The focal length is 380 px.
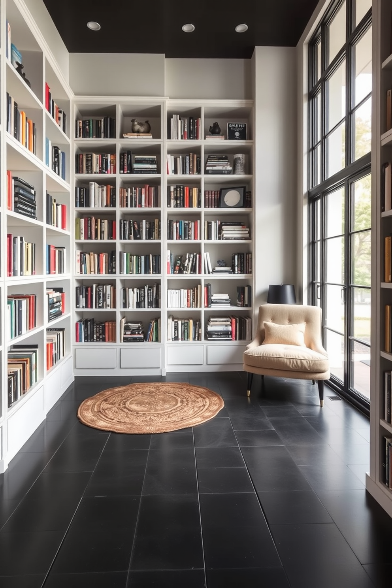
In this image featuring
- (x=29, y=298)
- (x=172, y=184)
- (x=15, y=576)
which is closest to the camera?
(x=15, y=576)

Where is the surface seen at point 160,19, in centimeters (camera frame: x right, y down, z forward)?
(-34, -265, 363)

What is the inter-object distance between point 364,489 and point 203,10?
4082 mm

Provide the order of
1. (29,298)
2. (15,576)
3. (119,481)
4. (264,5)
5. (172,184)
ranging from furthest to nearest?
(172,184) > (264,5) > (29,298) > (119,481) > (15,576)

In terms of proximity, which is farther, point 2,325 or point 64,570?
point 2,325

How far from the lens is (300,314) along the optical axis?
376 centimetres

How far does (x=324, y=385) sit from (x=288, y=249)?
1538 millimetres

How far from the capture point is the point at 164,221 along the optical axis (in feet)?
13.7

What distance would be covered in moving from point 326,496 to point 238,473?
0.49m

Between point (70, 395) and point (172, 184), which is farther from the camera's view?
point (172, 184)

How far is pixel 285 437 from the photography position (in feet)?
8.62

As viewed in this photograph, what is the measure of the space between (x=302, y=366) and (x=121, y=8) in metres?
3.63

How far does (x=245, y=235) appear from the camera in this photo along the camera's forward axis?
437cm

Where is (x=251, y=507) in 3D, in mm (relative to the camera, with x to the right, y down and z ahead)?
(272, 1044, 1844)

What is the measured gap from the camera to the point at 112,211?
4215 mm

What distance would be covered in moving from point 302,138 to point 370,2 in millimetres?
1360

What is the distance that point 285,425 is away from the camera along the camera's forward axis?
2.83 metres

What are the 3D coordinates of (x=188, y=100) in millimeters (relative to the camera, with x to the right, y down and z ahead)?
(-81, -2153, 4191)

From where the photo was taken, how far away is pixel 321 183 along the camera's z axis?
12.3ft

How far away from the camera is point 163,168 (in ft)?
13.6

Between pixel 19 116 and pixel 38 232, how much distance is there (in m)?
0.83

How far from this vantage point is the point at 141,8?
3.48 metres

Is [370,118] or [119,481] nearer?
[119,481]
